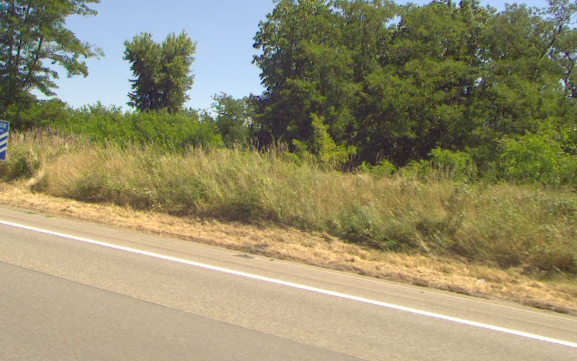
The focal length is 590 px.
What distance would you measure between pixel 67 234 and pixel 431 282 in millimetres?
8907

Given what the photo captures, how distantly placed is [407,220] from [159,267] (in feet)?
25.8

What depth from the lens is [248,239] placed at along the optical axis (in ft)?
54.6

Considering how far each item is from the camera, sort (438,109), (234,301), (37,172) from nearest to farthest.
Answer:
(234,301) < (37,172) < (438,109)

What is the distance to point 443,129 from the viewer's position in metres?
38.6

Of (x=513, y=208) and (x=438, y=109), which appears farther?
(x=438, y=109)

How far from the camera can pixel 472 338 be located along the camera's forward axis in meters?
8.24

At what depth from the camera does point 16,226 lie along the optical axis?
15.0 meters

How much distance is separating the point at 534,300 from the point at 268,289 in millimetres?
6136

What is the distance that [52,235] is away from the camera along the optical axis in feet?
45.1

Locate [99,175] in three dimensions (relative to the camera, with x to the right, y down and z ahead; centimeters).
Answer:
(-701, -18, 2139)

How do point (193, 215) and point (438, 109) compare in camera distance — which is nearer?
point (193, 215)

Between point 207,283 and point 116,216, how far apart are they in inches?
398

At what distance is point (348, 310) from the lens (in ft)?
29.0

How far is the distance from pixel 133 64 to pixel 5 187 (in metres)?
51.7

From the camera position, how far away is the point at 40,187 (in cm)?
2232

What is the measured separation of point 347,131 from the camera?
42994 millimetres

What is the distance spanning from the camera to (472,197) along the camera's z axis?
16.7 m

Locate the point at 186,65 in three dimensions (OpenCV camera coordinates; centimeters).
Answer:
(-1333, -1440, 7598)

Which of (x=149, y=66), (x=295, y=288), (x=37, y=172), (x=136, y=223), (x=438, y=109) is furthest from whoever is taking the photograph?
(x=149, y=66)

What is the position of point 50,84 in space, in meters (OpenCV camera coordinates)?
(-17.39, -6.74, 41.98)

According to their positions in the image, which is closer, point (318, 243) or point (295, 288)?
point (295, 288)

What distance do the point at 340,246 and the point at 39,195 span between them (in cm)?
1259
